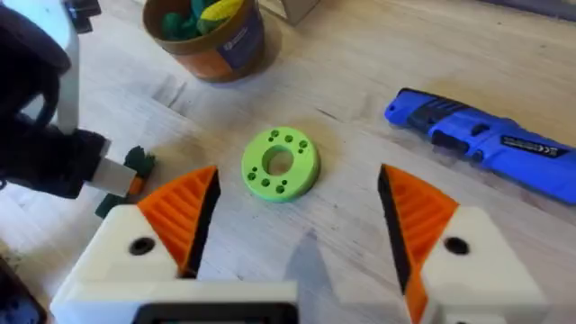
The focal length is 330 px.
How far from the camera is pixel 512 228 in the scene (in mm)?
306

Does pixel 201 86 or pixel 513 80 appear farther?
pixel 201 86

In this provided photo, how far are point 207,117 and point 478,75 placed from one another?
13.19 inches

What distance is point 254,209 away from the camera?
379mm

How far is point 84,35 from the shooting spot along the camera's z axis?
58.6cm

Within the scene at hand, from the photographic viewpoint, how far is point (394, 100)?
0.36m

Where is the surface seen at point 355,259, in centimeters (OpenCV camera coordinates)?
(6.3, 10.3, 33.1)

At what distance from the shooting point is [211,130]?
43.6cm

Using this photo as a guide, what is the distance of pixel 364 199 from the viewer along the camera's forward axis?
351mm

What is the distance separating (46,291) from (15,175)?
0.653 feet

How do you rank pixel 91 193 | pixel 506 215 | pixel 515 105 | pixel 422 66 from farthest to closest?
pixel 91 193
pixel 422 66
pixel 515 105
pixel 506 215

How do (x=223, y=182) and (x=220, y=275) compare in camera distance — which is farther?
(x=223, y=182)

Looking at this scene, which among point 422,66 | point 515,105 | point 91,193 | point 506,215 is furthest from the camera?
point 91,193

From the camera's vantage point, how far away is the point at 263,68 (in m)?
0.45

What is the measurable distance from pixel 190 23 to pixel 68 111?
0.18 metres

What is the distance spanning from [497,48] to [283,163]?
0.913 ft

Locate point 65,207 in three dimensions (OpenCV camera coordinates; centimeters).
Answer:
(-31.0, 6.9, 45.0)

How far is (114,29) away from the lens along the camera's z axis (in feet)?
1.87

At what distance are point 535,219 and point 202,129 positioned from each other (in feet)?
1.25

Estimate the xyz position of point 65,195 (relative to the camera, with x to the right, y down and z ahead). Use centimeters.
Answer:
(-22.3, 3.8, 32.4)

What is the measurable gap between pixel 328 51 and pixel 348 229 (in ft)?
0.77

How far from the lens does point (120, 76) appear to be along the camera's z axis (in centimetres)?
52.1
